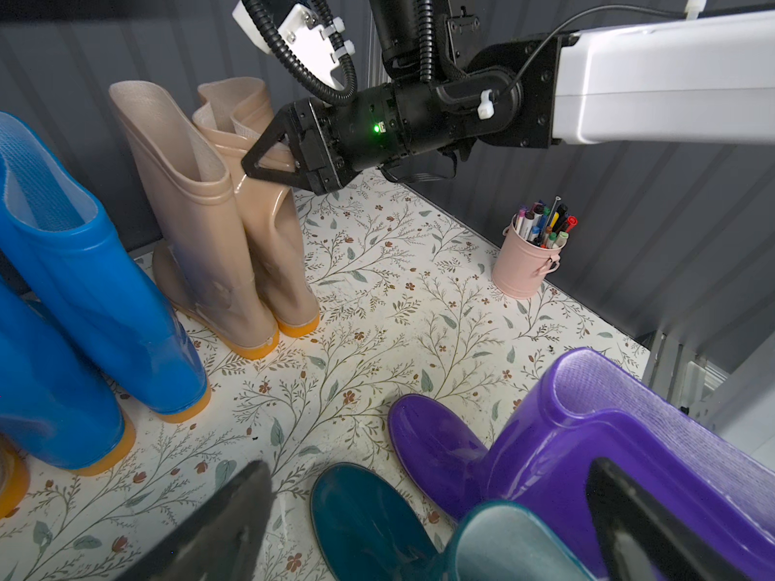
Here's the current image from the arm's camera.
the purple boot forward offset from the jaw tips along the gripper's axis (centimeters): 6.6
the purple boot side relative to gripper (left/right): right
